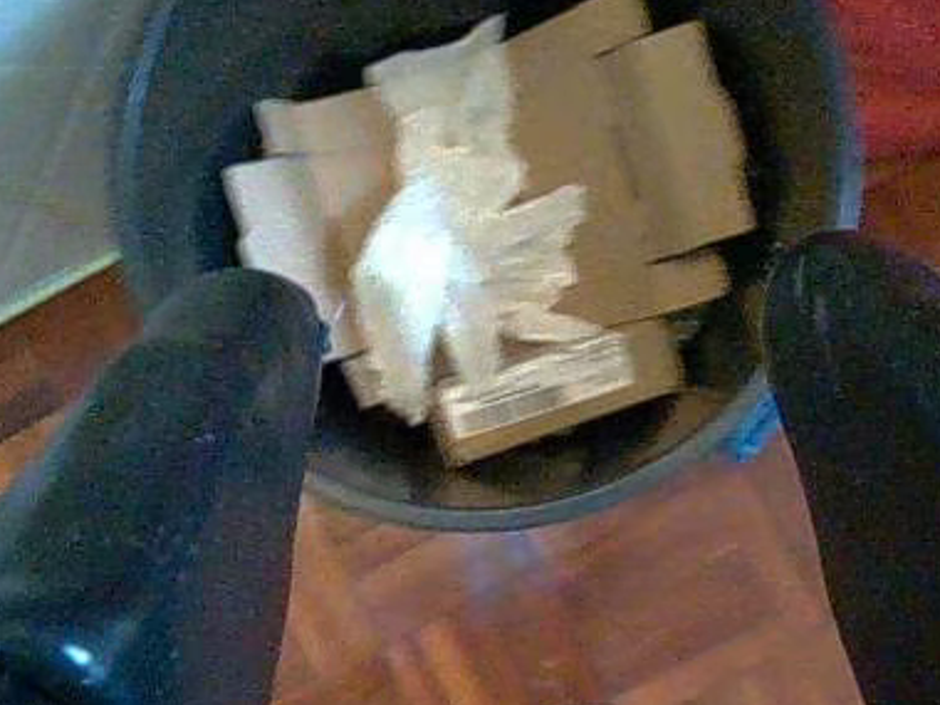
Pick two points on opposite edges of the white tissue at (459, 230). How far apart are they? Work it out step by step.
Physical span ≈ 14.5 cm
Endpoints: (393, 58), (501, 338)
Span in pixels = √((501 − 393)² + (338 − 58)²) = 300 px
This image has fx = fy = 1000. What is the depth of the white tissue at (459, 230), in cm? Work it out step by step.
Distance from the camera = focal length × physical span ÷ span in pixels = 1000 × 14.5 ÷ 300 = 48.3 cm
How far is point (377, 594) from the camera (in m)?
0.64
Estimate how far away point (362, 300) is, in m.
0.47
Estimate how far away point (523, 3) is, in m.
0.47
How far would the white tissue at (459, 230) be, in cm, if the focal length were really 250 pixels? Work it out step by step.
Distance from the camera = focal length × physical span ÷ span in pixels = 250 × 14.5 ÷ 300 = 12.1 cm
